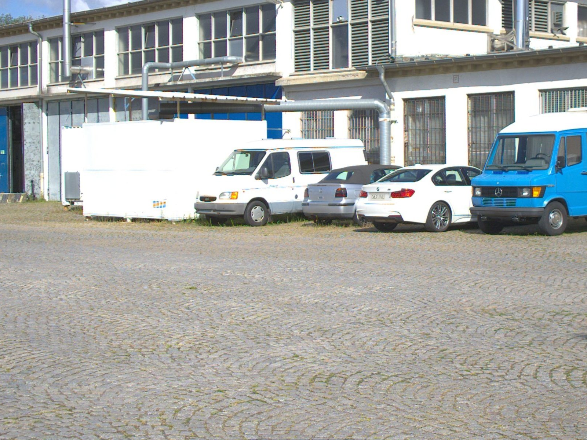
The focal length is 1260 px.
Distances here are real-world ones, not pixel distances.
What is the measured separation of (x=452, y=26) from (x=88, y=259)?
20466mm

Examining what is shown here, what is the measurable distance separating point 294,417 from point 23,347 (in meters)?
3.13

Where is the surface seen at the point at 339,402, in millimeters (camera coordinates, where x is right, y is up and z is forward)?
(312, -1238, 8592)

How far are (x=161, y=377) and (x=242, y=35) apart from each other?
33.9 metres

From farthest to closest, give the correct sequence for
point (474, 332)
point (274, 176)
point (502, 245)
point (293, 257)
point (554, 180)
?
point (274, 176) → point (554, 180) → point (502, 245) → point (293, 257) → point (474, 332)

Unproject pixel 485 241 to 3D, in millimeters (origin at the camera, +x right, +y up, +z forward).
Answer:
(3568, -388, 23321)

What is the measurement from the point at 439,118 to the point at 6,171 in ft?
85.2

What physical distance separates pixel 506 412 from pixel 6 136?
4908 centimetres

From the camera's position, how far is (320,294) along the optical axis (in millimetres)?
13983

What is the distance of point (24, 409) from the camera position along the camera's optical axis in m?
8.00

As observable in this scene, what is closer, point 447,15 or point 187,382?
point 187,382

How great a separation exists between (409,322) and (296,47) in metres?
28.8

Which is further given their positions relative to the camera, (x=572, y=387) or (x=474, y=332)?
(x=474, y=332)

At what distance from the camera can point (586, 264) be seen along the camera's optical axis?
17955 millimetres

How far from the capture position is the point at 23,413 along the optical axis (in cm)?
792

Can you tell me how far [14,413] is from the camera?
792cm

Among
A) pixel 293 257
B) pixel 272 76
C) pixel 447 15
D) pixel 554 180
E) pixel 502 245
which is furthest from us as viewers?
pixel 272 76

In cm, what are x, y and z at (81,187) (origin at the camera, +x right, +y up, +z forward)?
(-694, 106, 4123)

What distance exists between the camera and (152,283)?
15280mm

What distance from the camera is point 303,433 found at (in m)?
7.55

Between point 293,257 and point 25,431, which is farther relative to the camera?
point 293,257

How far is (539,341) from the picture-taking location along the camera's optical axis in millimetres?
11010

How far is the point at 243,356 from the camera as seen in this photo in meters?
10.1
